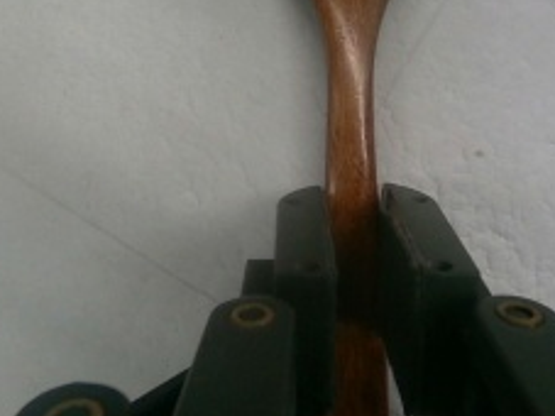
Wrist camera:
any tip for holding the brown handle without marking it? Grip firmly but don't over-squeeze
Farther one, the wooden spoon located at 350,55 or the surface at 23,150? the surface at 23,150
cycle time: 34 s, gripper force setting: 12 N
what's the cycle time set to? 34 s
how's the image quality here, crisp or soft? Soft and a bit grainy
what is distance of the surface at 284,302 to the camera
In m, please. about 0.072 m
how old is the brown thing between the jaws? Can't tell its age from a photo.
